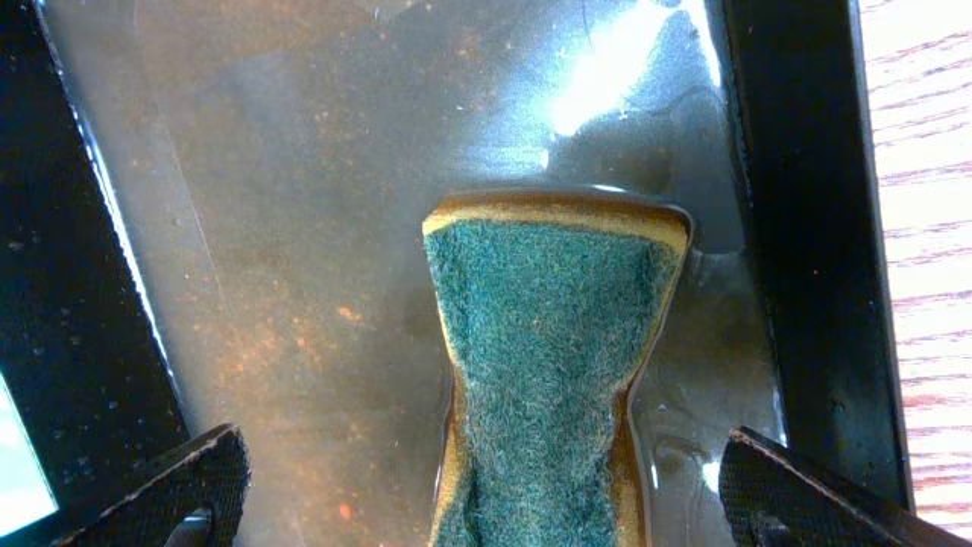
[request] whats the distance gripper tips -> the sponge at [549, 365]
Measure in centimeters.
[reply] 2.1
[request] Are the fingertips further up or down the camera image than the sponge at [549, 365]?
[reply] down
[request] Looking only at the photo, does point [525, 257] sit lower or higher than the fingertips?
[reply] higher
